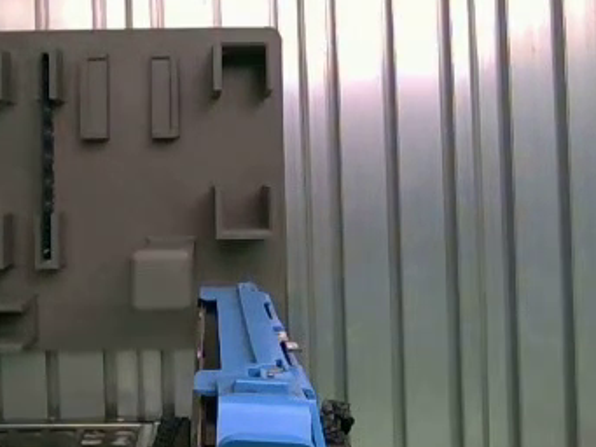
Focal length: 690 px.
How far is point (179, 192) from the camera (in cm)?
46.4
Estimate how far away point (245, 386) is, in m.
0.14
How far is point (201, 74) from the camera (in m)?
0.46
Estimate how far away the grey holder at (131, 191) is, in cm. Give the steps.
Actual size ≈ 21.3 cm
Opposite edges: (129, 32), (133, 348)
Size in pixels = sqrt((133 - 129)^2 + (348 - 32)^2) = 316 px
Distance from the camera = focal length * actual size / size in pixels = 690 * 21.3 / 316 = 46.5 cm
